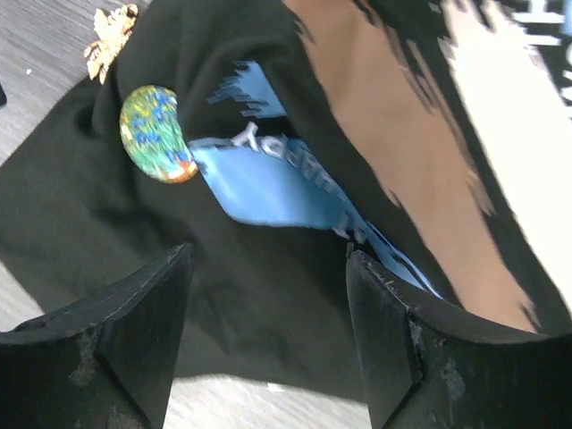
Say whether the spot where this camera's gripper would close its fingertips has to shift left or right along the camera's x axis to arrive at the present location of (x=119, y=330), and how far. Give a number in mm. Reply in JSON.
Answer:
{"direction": "left", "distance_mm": 28}

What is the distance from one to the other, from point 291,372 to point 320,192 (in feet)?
0.30

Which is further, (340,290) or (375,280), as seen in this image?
(340,290)

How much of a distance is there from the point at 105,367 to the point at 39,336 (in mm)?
16

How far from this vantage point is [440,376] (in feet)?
0.22

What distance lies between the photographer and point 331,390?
18.1 cm

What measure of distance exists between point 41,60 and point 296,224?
168 mm

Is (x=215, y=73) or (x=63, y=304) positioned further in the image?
(x=63, y=304)

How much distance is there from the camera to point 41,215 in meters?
0.19

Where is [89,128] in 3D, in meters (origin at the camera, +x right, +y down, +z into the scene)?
(-0.094, -0.041, 0.182)

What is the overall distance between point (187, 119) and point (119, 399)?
102 millimetres

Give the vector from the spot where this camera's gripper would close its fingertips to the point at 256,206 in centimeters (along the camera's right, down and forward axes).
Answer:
(-0.4, -2.0, 0.5)

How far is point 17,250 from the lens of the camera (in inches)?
7.67

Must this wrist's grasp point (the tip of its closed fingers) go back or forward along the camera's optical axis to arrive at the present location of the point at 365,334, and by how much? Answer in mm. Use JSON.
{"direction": "back", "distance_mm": 26}

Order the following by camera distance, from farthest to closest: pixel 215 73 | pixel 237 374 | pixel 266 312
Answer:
pixel 237 374 > pixel 266 312 > pixel 215 73

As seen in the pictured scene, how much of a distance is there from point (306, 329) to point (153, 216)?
95mm

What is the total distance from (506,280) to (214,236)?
12.9 cm

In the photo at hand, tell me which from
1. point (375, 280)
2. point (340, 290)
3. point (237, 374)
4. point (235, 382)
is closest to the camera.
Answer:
point (375, 280)

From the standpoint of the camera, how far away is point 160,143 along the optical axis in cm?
17.5

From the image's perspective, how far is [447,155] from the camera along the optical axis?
154 millimetres

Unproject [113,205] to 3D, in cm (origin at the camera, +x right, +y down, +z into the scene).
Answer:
(-8.7, -0.5, 19.1)

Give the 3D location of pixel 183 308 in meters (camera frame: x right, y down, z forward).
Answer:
(-0.038, 0.035, 0.141)

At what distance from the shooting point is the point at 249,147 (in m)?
0.15

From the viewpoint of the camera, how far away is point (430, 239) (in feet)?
0.50

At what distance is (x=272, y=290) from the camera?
180 millimetres

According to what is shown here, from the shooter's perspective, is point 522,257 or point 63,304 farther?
point 63,304

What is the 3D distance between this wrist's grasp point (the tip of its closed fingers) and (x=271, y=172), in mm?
35
